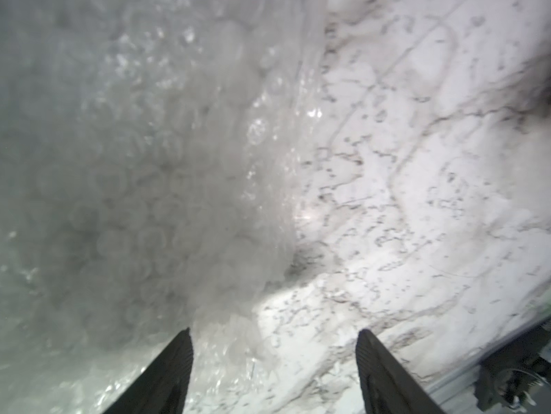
Input: What distance is the bubble wrap at [118, 115] from the robot's fingertips?
Output: Distance from the fingertips to the bubble wrap at [118, 115]: 9.2 cm.
